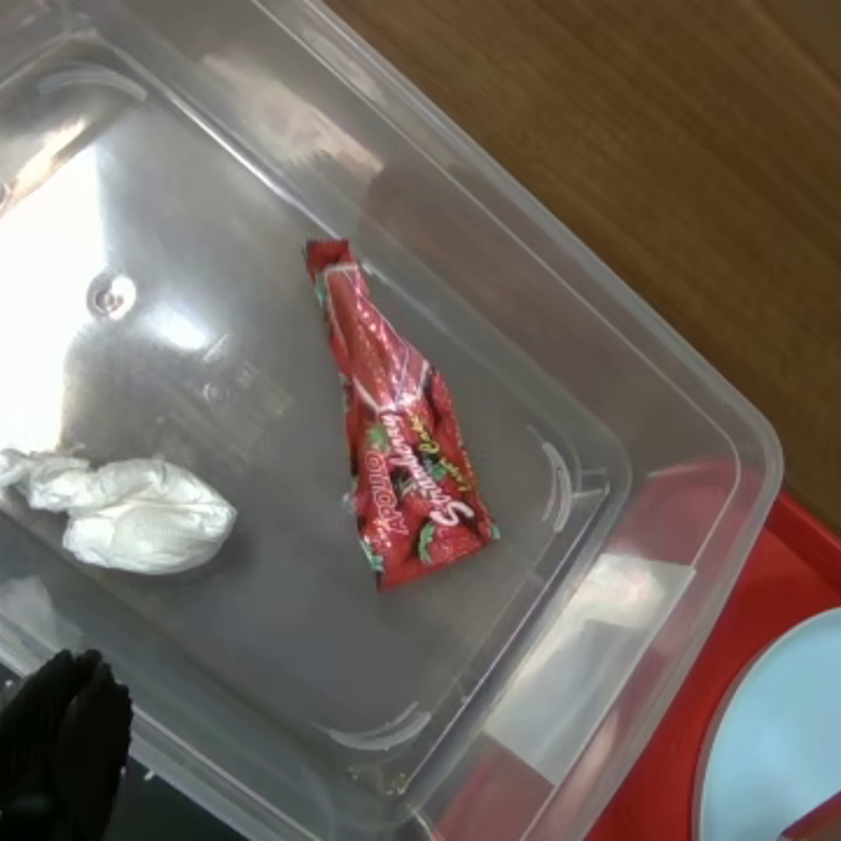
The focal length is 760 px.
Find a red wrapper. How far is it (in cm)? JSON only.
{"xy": [419, 505], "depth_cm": 29.6}
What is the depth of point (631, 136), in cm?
38.1
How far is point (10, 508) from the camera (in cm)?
25.7
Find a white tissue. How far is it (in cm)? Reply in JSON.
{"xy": [148, 517], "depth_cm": 24.7}
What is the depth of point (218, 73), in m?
0.296
